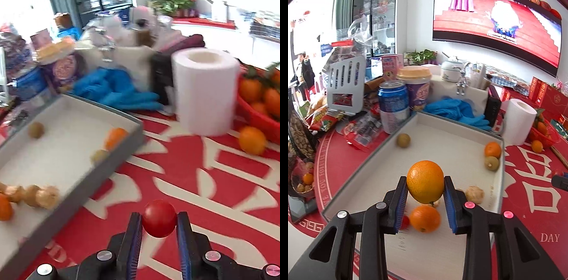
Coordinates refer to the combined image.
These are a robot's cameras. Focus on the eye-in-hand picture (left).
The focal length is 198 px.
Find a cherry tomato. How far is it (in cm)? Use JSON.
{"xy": [159, 222], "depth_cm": 10.9}
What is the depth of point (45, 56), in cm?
26.5
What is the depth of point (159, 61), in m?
0.255
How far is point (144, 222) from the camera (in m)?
0.113
